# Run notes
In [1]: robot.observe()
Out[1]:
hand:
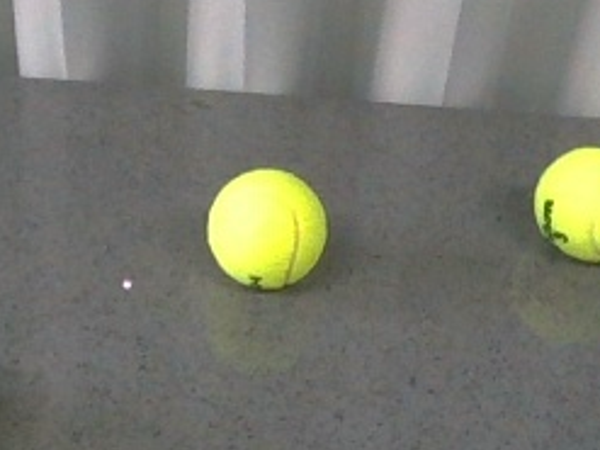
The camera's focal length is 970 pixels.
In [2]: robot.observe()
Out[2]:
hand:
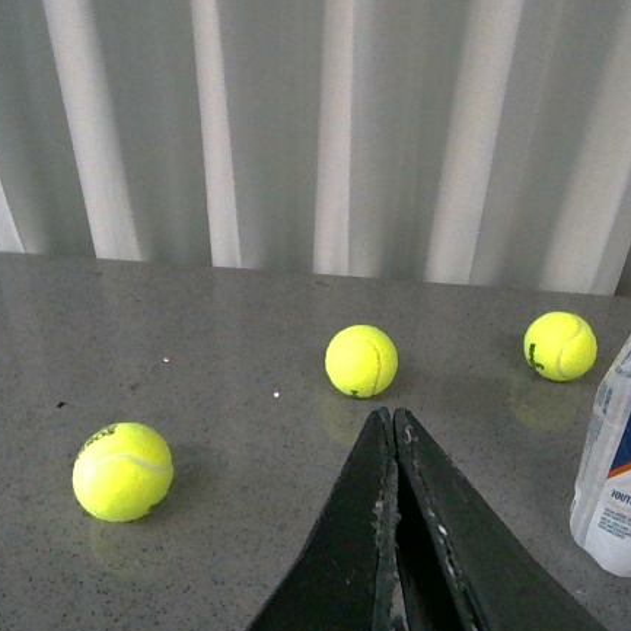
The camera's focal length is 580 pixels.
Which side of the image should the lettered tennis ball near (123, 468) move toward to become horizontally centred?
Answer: right
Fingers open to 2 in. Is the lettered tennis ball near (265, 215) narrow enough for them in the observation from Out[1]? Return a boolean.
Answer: False
